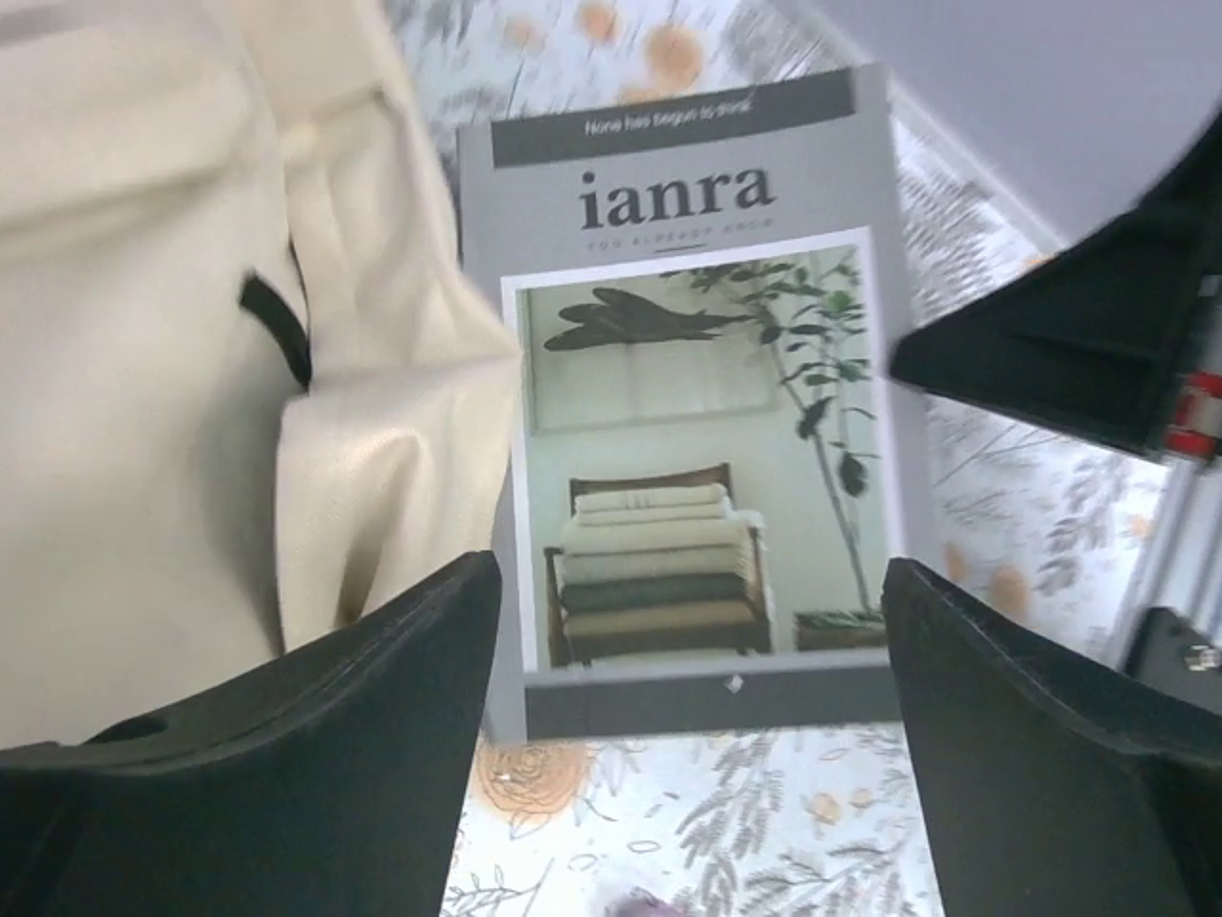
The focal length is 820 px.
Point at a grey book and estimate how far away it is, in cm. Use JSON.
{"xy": [682, 243], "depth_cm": 28.8}
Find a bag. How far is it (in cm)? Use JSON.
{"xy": [205, 352], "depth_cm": 22.3}
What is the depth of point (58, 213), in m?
0.221
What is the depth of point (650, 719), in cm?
27.3
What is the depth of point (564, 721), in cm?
27.6
